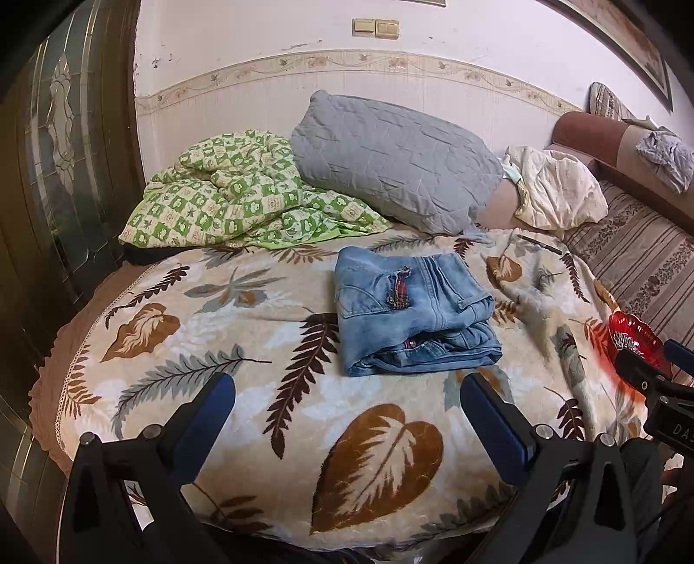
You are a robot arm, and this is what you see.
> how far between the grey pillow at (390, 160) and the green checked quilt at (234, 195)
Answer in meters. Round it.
0.39 m
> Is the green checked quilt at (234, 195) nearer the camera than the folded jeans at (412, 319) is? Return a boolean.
false
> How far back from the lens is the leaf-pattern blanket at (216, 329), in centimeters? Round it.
35 cm
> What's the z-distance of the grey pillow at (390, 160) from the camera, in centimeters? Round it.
59 cm
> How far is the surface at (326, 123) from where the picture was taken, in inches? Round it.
25 in
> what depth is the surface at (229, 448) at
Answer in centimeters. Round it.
22 cm
